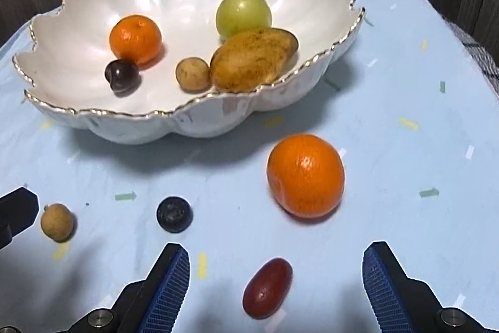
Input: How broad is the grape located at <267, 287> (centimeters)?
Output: 1.9 cm.
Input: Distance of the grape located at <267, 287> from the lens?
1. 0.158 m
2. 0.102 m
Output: 1. 0.158 m
